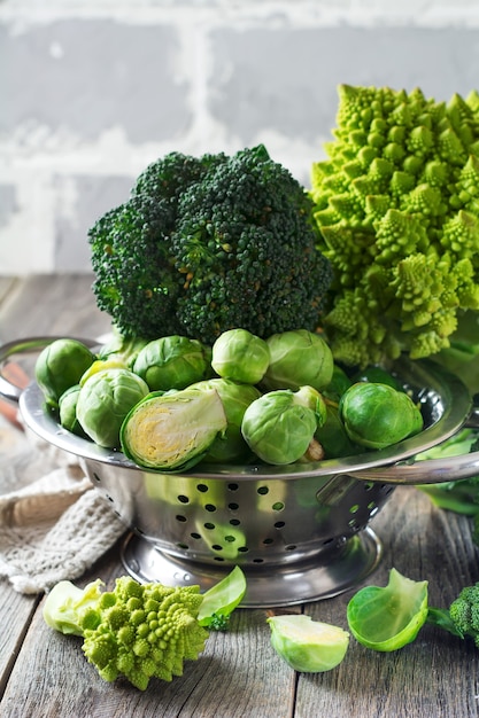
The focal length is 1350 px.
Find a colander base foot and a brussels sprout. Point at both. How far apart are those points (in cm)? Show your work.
Colander base foot: at (265, 575), depth ≈ 65.4 cm
Brussels sprout: at (172, 429), depth ≈ 59.0 cm
Difference across the image ≈ 8.5 cm
Depth difference = 65.4 - 59.0 = 6.4 cm
Straight-line distance = √(difference across the image² + depth difference²) = √(8.5² + 6.4²) = 10.6 cm
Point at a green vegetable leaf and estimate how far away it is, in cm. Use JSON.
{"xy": [388, 613], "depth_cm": 62.2}
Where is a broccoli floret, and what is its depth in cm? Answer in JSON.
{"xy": [210, 249], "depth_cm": 67.1}
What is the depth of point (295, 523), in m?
0.629
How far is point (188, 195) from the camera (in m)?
0.681
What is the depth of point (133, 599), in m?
0.588
